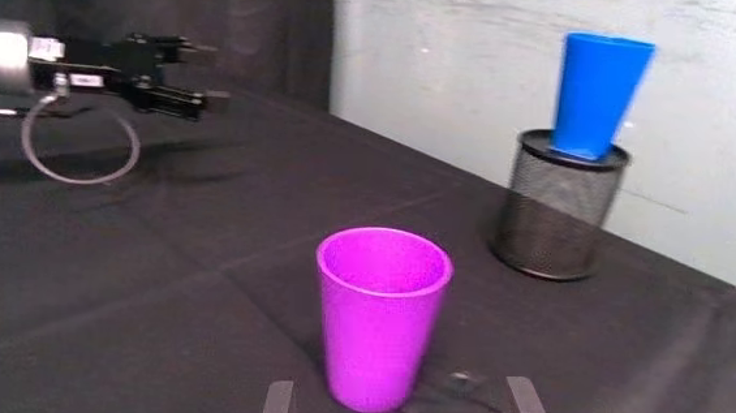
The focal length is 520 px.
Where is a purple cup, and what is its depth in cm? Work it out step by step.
Location: (384, 276)
Edges: (384, 228), (384, 411)
Size in pixels = 411 - 228 = 183 px
Physical size: about 9.6 cm
Depth = focal length * physical size / size in pixels = 520 * 9.6 / 183 = 27.3 cm
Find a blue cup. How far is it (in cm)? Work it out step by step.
Location: (602, 74)
Edges: (559, 92), (630, 102)
Size in pixels = sqrt((630 - 559)^2 + (102 - 92)^2) = 72 px
Physical size: about 4.9 cm
Depth = focal length * physical size / size in pixels = 520 * 4.9 / 72 = 35.4 cm
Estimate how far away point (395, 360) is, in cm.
24.5
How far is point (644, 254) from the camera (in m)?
0.45
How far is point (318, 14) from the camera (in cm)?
100.6
